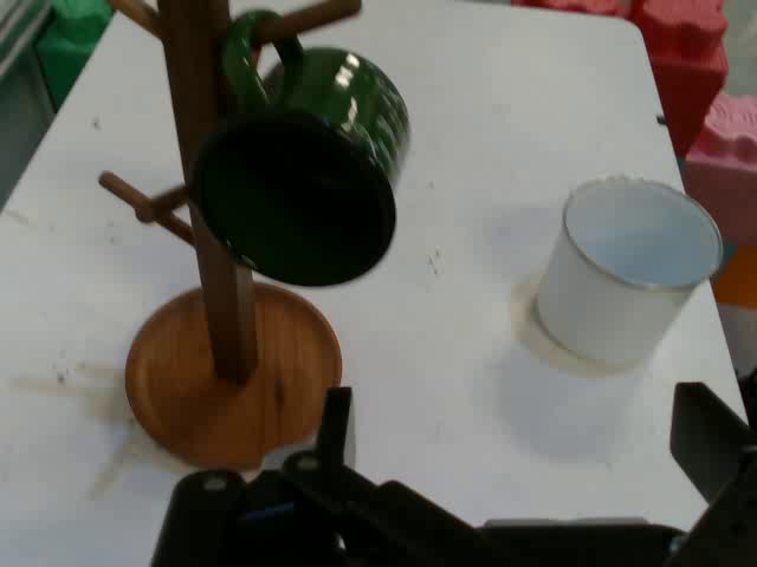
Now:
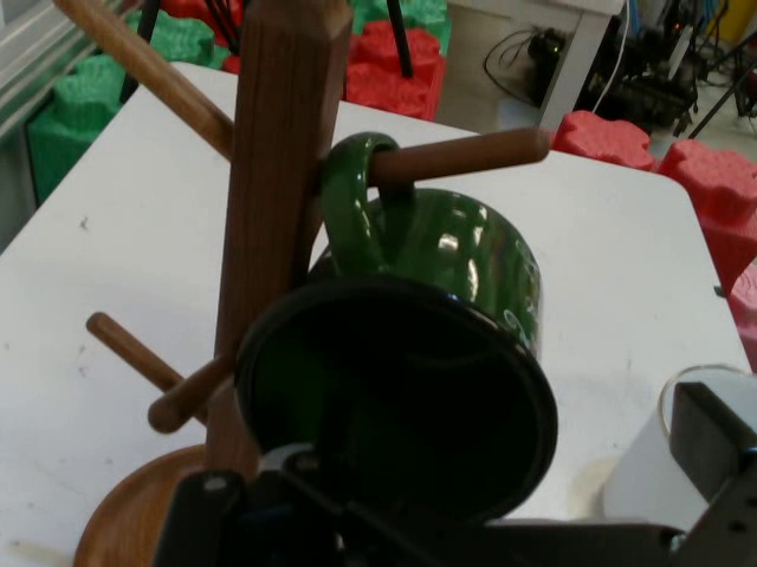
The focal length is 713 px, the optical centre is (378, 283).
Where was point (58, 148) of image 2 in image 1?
[64, 61]
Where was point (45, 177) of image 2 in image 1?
[58, 87]
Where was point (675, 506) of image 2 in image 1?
[578, 286]
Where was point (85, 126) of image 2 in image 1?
[85, 38]
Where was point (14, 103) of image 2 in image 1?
[20, 25]
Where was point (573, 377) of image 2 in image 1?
[520, 207]
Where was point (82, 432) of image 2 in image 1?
[118, 284]
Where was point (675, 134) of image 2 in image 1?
out of view
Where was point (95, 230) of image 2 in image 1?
[105, 126]
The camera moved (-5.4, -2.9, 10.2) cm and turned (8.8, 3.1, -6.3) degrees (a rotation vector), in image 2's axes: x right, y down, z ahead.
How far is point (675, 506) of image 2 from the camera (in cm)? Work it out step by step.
Same point in image 1: (578, 286)
Lens distortion: small
Without the rotation = (578, 286) rotated by (-8.8, -3.1, 6.3) degrees = (532, 415)
Disparity in x = 532 - 675 = -143 px
Pixels from centre = 532 - 378 = 154 px
Depth = (focal length * move right - pixels from centre * move ahead) / disparity = (713 * (-5.4) - 154 * 10.2) / (-143) = (-3850.2 - 1570.8) / (-143) = -5421 / (-143) = 37.9 cm
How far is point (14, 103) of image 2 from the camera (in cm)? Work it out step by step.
Same point in image 1: (20, 25)
Lens distortion: small
Without the rotation = (20, 25) rotated by (-8.8, -3.1, 6.3) degrees = (13, 99)
Disparity in y = 99 - 103 = -4 px, too small to triangulate
Depth ≈ 74.2 cm
